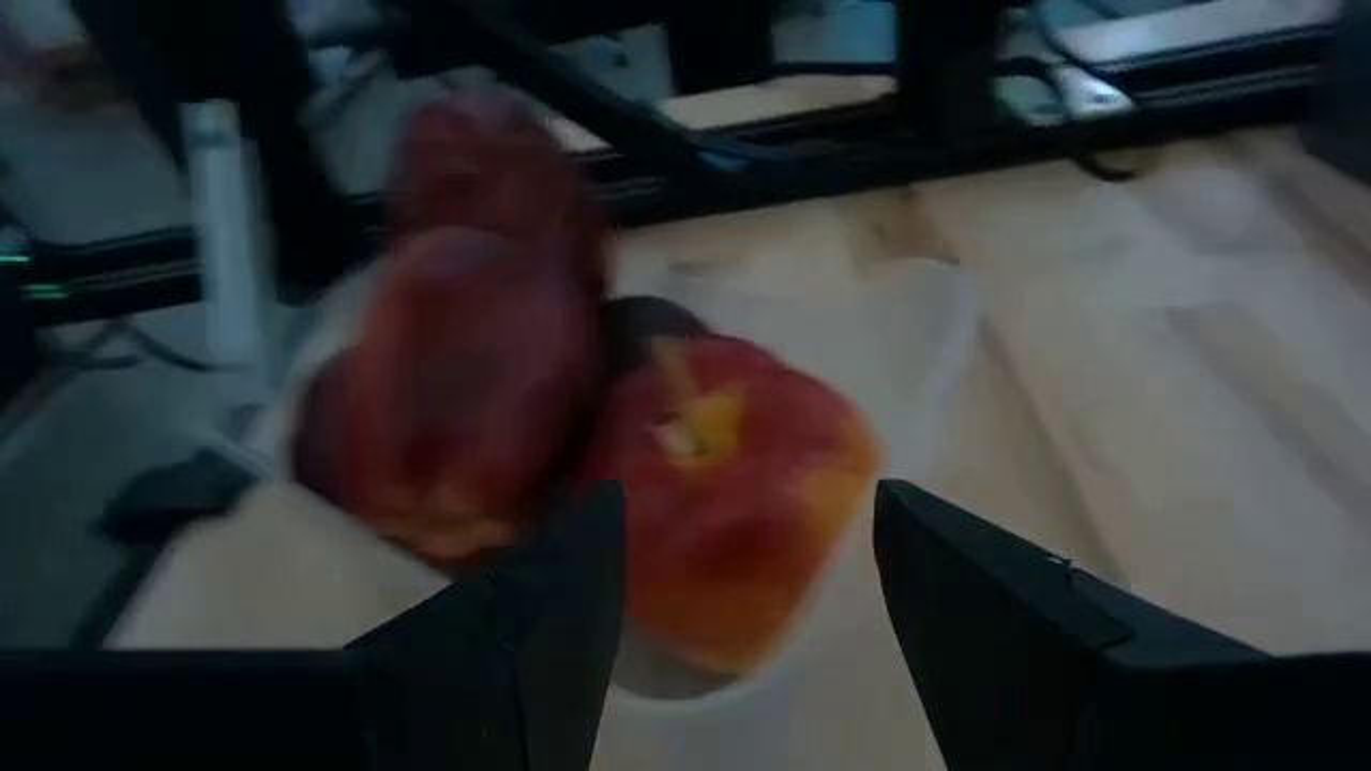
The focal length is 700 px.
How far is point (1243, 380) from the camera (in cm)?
23.8
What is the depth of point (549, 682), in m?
0.066
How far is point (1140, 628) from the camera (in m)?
0.062
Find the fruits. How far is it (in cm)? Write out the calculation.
Location: (718, 493)
Edges: (633, 615), (790, 367)
Apparent size = sqrt((790 - 633)^2 + (615 - 367)^2) = 294 px
True size: about 6.5 cm
Depth = focal length * true size / apparent size = 700 * 6.5 / 294 = 15.5 cm
